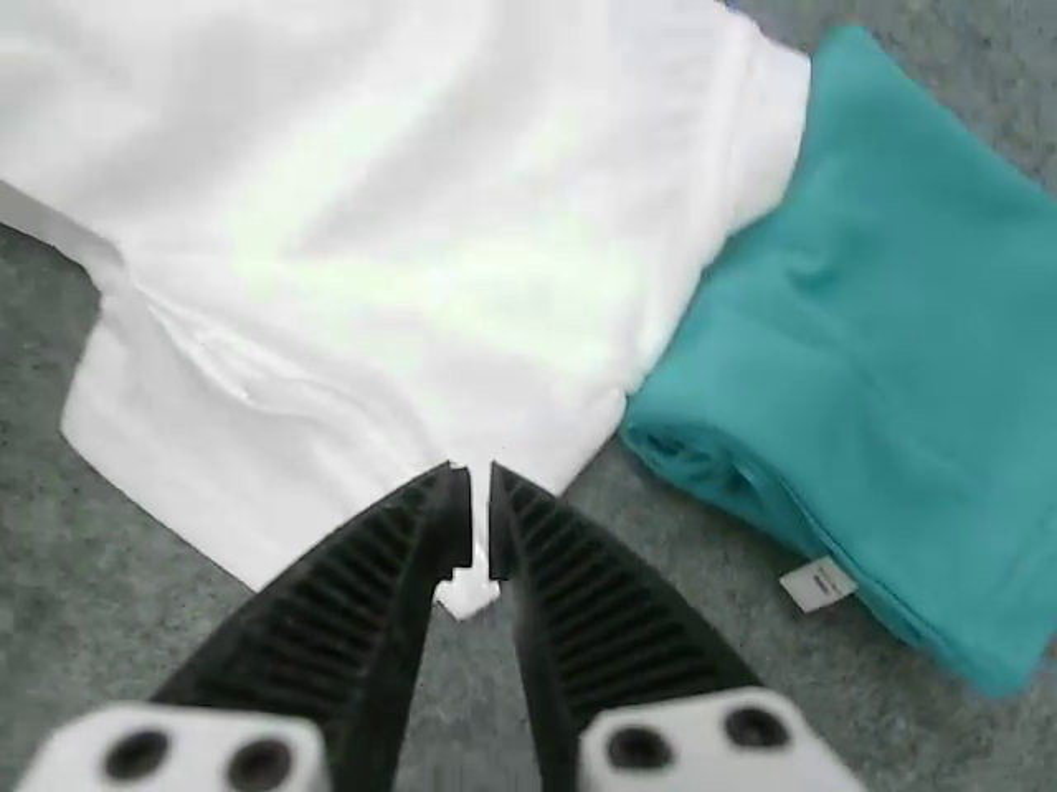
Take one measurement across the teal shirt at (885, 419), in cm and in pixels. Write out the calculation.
True size: about 14.3 cm
Opposite edges: (800, 553), (1037, 185)
Apparent size = sqrt((1037 - 800)^2 + (553 - 185)^2) = 438 px
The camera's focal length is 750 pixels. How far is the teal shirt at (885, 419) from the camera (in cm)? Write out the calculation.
Distance = focal length * true size / apparent size = 750 * 14.3 / 438 = 24.5 cm
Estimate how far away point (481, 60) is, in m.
0.219
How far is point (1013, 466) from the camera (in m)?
0.245
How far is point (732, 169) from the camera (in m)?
0.234
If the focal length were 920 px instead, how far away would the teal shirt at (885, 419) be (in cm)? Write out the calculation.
Distance = focal length * true size / apparent size = 920 * 14.3 / 438 = 30.0 cm
